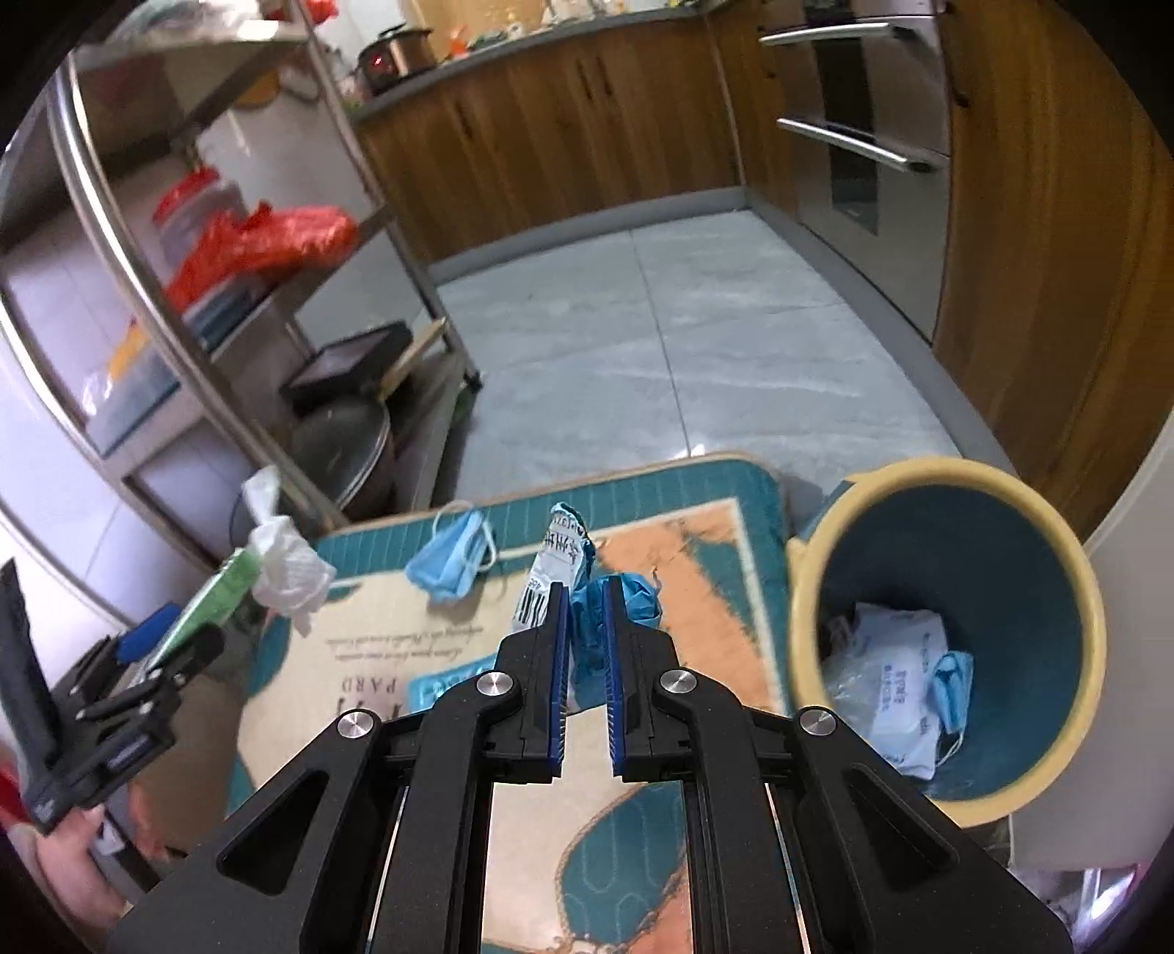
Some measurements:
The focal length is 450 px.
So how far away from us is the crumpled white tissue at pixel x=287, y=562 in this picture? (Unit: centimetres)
21.2 centimetres.
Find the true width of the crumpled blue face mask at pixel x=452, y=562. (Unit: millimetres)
The crumpled blue face mask at pixel x=452, y=562: about 50 millimetres.
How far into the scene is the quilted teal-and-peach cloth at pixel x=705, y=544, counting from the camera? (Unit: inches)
Somewhere near 12.5 inches.
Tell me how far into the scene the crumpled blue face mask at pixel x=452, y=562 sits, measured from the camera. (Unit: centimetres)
Looks like 34.0 centimetres.
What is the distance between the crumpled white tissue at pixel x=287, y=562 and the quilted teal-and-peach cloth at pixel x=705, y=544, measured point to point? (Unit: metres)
Roughly 0.275 metres in a straight line.
